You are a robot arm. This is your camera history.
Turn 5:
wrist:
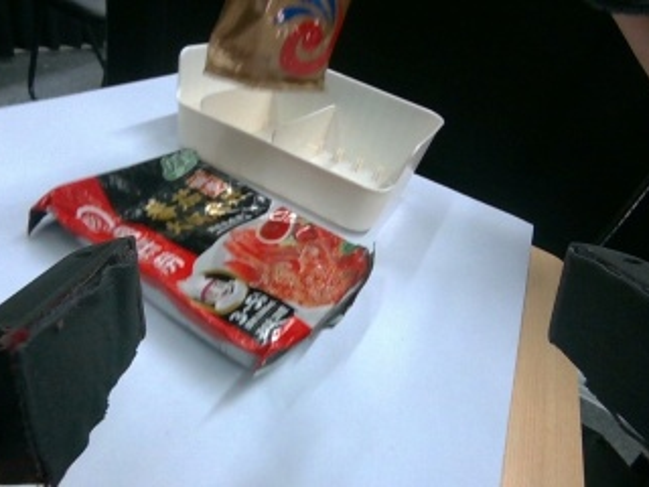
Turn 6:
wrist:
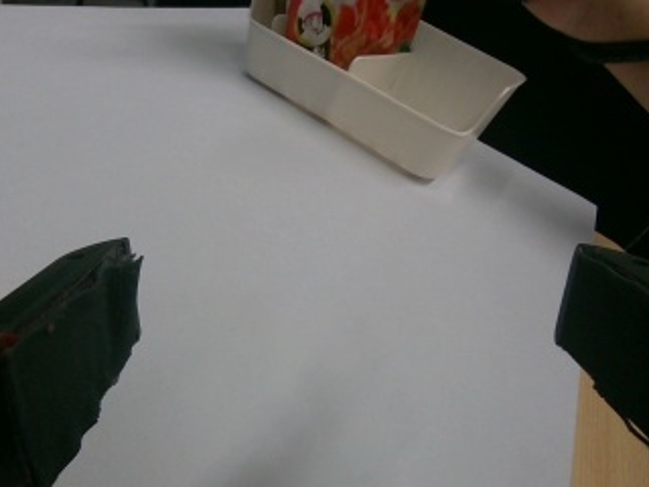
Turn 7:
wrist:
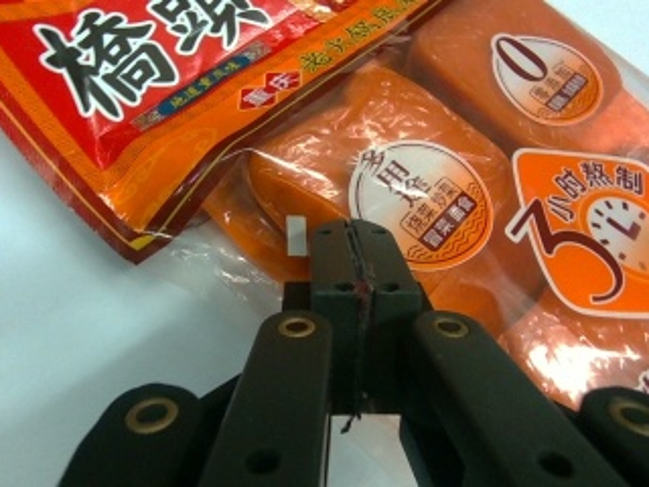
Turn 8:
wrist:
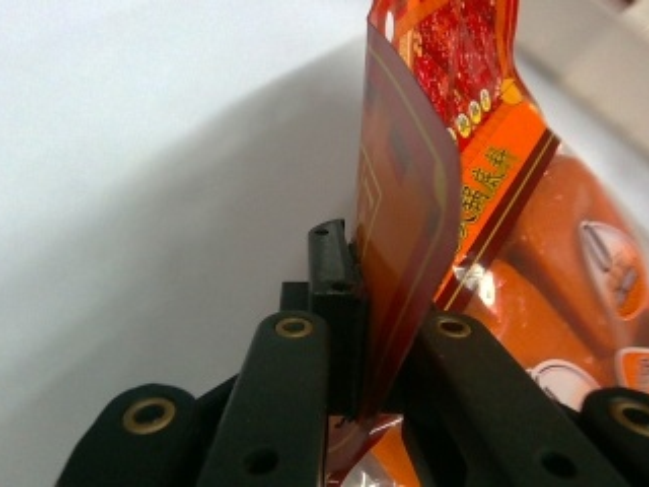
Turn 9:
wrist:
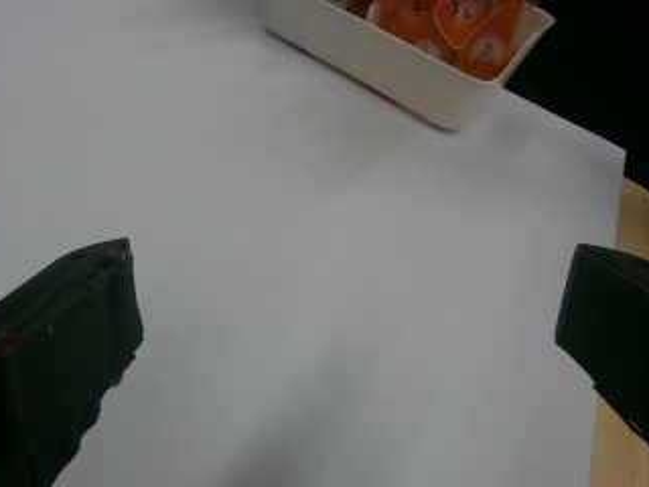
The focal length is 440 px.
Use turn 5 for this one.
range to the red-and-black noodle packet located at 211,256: 27.8 cm
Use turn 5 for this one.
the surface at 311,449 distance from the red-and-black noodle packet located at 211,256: 12.9 cm
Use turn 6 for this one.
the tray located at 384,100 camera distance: 34.8 cm
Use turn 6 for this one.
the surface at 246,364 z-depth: 18.2 cm
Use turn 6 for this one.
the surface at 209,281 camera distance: 20.9 cm
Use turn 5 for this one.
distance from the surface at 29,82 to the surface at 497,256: 202.9 cm
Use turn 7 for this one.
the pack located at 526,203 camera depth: 10.5 cm
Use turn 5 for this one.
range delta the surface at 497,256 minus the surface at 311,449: 21.5 cm
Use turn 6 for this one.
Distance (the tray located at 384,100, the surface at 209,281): 21.6 cm
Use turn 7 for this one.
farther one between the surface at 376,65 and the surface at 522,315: the surface at 376,65
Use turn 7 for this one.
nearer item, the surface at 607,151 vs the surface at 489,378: the surface at 489,378
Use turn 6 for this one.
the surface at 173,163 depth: 26.8 cm
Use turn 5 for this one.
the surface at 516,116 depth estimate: 69.8 cm
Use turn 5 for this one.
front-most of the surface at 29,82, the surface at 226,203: the surface at 226,203
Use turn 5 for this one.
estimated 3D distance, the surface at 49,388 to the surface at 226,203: 29.1 cm
